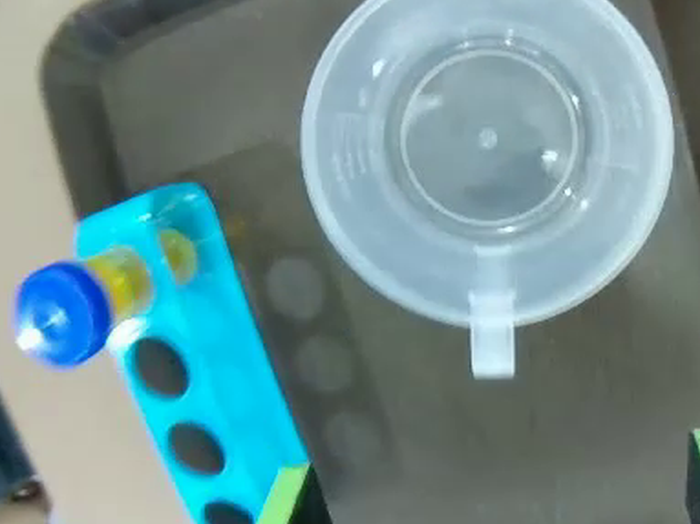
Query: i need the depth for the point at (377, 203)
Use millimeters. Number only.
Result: 198
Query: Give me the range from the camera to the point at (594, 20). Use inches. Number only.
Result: 6.1
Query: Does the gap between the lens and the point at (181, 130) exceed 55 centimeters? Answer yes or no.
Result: no
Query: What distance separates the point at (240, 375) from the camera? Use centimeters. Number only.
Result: 28.6
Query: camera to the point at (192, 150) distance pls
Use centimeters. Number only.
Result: 30.0
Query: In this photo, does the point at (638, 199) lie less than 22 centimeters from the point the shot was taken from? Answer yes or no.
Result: yes
